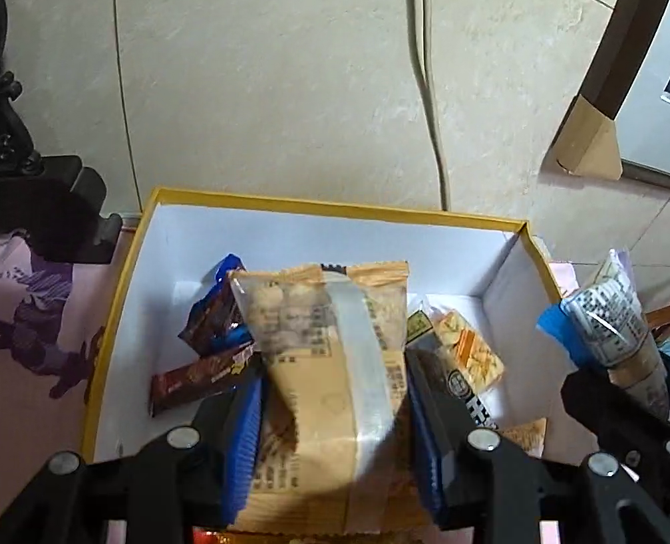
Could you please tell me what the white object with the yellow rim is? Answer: An open box
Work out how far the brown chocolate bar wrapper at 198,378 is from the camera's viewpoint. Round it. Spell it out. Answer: twenty-nine centimetres
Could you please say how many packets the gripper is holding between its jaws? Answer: The gripper is holding one packet.
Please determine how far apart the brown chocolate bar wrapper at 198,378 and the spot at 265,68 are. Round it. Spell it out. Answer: twenty-seven centimetres
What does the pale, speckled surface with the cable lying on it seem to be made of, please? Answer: Ceramic or stone tile
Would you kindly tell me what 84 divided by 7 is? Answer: 12
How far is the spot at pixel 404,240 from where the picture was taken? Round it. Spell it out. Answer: thirty-five centimetres
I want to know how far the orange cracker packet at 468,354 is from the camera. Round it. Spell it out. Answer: thirty-four centimetres
